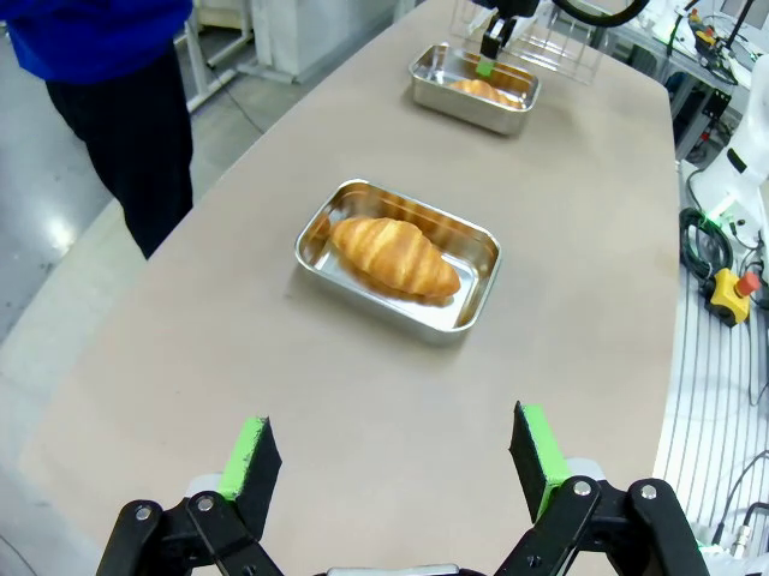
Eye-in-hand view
the croissant at (388, 249) overall length: 13.5 centimeters
required jaw opening for the croissant at (388, 249): 6.9 centimeters
larger camera distance the bread at (482, 89) or the tray at (469, 246): The bread
